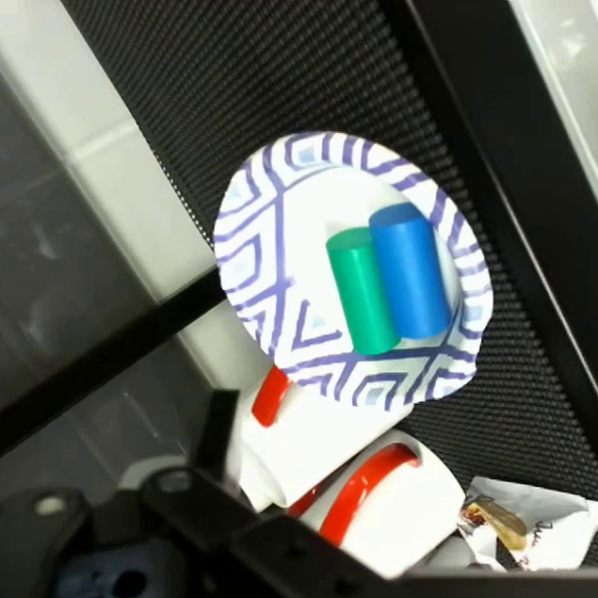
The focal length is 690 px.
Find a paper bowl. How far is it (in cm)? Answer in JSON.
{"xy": [299, 221], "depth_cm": 35.3}
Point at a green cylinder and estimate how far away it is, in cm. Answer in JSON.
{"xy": [362, 292], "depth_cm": 33.2}
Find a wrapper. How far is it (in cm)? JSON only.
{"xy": [541, 522], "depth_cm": 38.5}
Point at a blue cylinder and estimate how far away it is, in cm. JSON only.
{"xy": [410, 274], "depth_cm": 31.4}
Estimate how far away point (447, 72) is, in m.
0.27
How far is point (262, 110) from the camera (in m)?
0.38
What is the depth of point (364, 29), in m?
0.29
